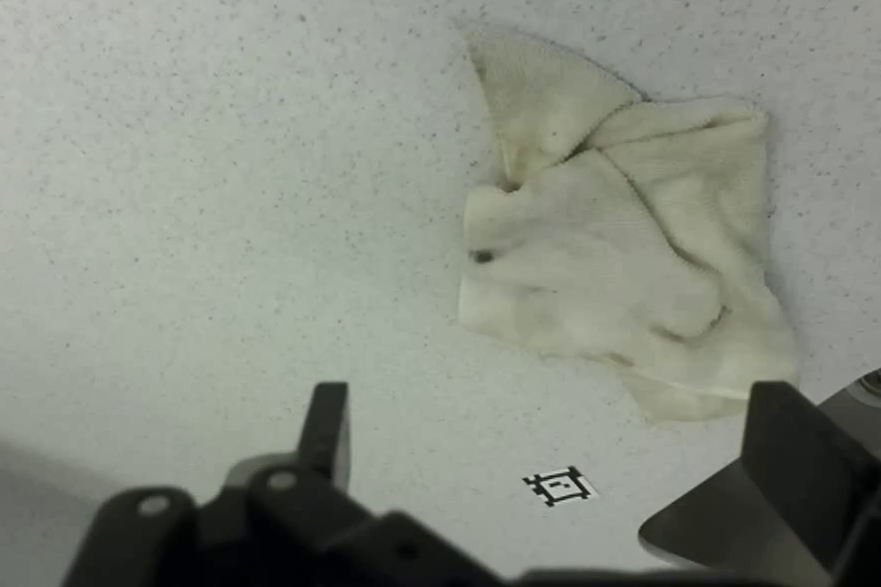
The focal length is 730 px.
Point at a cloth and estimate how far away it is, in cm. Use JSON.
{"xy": [608, 261], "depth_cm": 37.7}
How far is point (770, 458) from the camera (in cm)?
14.9
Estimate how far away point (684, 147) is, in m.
0.327
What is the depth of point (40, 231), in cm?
42.6
